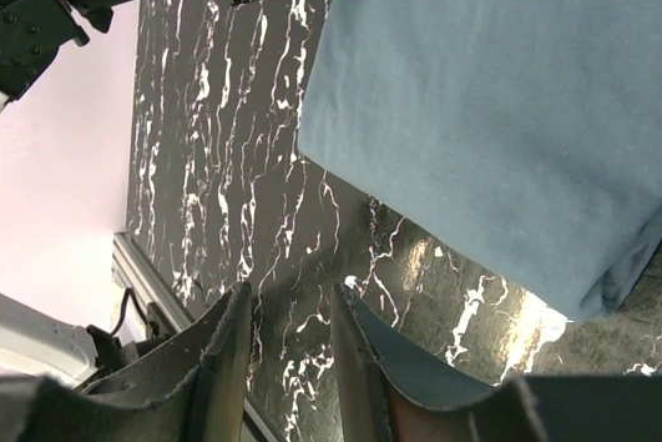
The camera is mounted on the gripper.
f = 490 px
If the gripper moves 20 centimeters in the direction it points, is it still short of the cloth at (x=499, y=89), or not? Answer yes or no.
No.
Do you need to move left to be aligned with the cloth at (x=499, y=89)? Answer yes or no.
No.
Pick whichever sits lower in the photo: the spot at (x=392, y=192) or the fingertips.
The fingertips.
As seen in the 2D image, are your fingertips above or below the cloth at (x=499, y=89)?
Below.
